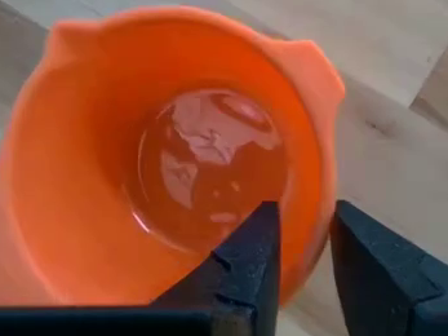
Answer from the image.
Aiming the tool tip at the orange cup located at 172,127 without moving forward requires 1.8 inches left and 0.4 inches up.
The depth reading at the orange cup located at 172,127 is 5.9 inches.
